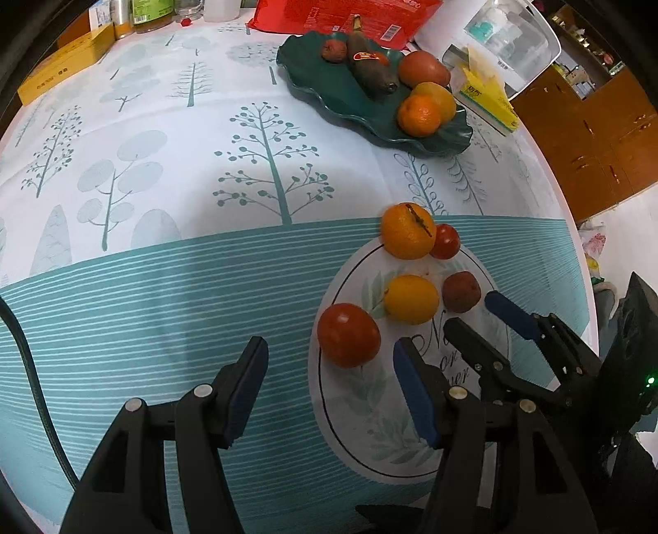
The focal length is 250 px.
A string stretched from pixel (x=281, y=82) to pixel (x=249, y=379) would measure 25.9 centimeters.
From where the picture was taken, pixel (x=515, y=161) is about 31.7 centimeters away.
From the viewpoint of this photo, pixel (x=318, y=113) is 19.5 centimeters away.
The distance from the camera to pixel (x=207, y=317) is 13.1 centimeters.
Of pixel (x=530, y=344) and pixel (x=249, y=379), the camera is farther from pixel (x=530, y=344).
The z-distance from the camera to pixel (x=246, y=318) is 13.8 centimeters.
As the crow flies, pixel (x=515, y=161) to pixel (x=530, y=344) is 31.4 centimeters.
